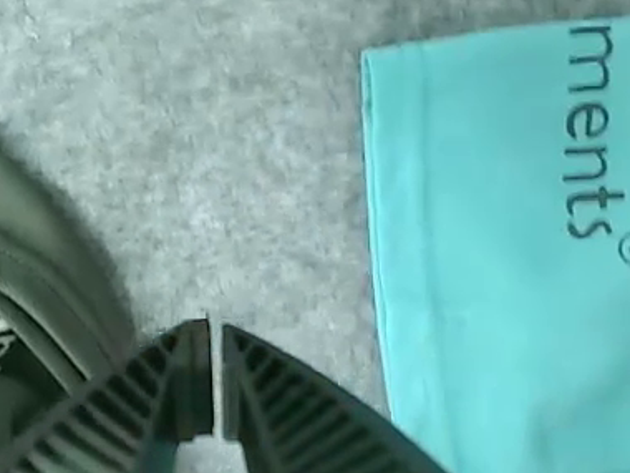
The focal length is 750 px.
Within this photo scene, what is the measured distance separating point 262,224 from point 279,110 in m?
0.038

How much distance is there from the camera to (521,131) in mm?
238

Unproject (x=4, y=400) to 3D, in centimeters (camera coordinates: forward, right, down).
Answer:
(20.4, -8.6, 4.6)

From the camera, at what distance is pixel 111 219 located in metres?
0.248

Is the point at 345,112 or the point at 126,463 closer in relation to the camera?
the point at 126,463

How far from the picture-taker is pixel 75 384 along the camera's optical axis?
22.1cm

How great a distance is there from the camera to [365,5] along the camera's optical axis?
0.788ft

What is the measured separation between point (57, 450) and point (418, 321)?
0.167 meters

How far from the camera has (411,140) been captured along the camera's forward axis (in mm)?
239

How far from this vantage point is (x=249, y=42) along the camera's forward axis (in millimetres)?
241

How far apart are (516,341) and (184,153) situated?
0.124m

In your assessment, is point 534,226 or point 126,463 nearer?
point 126,463

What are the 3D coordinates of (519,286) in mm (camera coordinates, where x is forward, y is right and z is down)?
(246, 65, 16)

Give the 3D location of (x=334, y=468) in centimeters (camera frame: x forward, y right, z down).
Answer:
(9.6, 0.2, 2.9)

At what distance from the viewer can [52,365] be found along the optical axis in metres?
0.216

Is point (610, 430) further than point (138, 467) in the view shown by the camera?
Yes

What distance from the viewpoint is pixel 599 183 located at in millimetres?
242

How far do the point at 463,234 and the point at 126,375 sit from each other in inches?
5.97

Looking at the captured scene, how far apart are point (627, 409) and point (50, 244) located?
0.192 meters

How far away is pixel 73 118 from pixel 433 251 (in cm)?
12.5

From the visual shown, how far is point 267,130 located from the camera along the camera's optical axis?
0.245 meters
